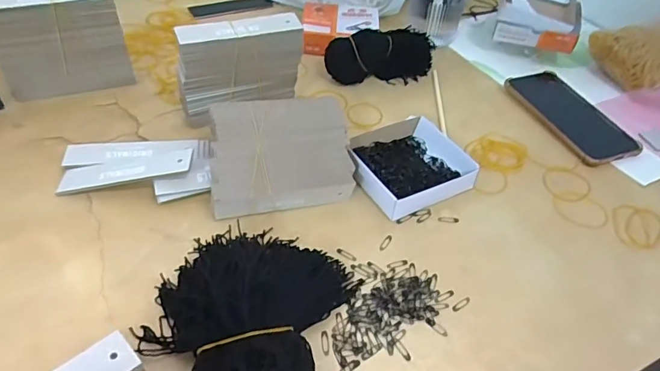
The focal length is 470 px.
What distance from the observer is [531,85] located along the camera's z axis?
66.5cm

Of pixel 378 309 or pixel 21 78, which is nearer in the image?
pixel 378 309

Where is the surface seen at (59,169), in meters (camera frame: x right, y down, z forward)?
(-0.265, -0.016, 0.463)

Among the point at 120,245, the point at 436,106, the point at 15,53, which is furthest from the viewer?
the point at 436,106

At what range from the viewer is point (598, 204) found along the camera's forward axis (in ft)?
1.582

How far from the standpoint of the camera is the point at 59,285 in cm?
37.3

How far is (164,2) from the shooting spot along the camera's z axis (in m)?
0.730

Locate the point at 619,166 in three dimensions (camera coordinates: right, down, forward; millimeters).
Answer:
(328, -21, 535)

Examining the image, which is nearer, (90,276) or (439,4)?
(90,276)

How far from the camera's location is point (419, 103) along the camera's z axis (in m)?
0.600

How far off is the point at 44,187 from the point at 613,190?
0.572 meters

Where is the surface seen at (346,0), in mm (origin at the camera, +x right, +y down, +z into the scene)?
(25, -280, 718)

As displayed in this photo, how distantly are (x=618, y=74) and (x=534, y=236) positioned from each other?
356 mm

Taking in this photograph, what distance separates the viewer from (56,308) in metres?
0.360

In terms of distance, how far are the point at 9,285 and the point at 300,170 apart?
24.9 centimetres

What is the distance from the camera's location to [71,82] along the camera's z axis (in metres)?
0.540

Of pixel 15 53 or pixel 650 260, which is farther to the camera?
pixel 15 53

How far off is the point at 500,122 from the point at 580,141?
13.9 cm

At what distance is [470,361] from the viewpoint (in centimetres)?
34.8

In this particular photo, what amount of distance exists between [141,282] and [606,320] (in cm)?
37.0

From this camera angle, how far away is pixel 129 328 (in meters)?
0.344

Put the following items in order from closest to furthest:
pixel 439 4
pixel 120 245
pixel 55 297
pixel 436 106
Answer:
pixel 55 297 < pixel 120 245 < pixel 436 106 < pixel 439 4

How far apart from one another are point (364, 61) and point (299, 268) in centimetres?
33.1
